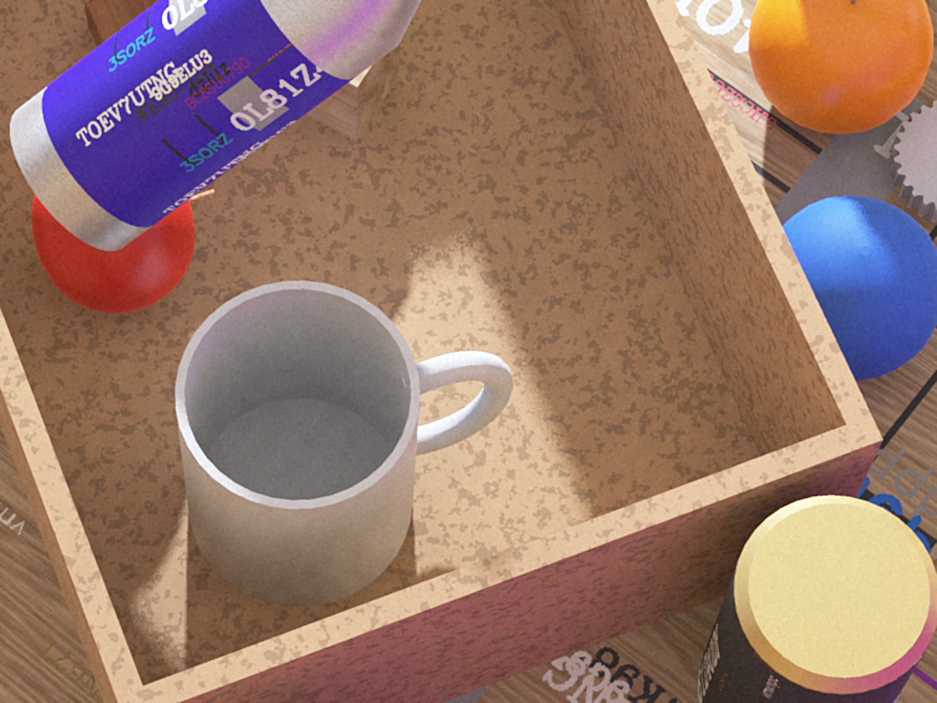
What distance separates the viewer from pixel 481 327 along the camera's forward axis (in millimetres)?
1187

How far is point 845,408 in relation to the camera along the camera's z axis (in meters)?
1.055

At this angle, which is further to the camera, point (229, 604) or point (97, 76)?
point (229, 604)

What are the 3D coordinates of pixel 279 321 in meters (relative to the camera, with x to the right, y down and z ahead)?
(-0.064, -0.010, 1.100)

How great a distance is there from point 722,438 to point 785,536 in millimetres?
142

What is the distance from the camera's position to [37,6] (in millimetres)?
1228

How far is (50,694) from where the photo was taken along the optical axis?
3.713ft

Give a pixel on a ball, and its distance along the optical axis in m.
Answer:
[868, 279], 1.132 m

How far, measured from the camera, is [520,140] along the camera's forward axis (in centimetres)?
121.6

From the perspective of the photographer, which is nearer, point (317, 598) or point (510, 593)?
point (510, 593)

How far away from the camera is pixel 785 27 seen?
46.45 inches

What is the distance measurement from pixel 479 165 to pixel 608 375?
0.315 feet

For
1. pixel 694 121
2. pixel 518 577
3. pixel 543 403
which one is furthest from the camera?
pixel 543 403

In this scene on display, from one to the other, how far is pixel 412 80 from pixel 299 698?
27.3 centimetres

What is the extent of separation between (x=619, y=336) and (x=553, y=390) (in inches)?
1.29

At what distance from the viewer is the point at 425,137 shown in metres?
1.214

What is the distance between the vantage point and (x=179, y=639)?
1.138 meters

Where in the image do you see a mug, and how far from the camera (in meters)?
(311, 433), 1.164 meters

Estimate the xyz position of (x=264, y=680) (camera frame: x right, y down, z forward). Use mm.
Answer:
(-64, 104, 1024)
